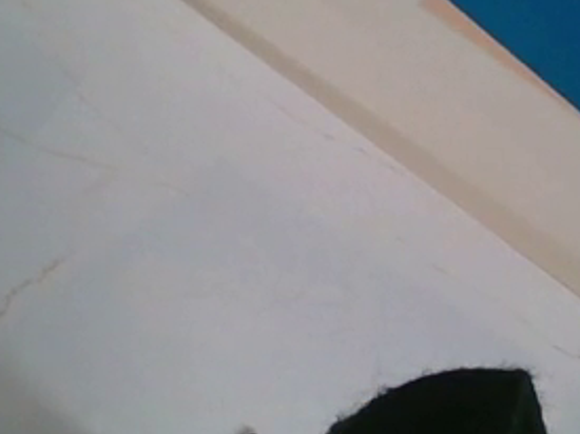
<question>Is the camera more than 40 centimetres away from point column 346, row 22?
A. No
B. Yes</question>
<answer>B</answer>
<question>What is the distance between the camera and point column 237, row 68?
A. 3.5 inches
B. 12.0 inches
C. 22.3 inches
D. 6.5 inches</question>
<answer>C</answer>
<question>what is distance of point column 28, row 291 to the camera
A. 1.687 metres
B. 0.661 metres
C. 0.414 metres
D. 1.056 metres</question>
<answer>C</answer>
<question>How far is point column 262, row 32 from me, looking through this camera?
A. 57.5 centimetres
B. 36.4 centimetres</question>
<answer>A</answer>
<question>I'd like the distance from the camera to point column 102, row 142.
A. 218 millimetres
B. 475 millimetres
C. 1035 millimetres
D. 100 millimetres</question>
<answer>B</answer>
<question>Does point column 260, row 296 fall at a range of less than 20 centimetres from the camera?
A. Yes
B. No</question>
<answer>B</answer>
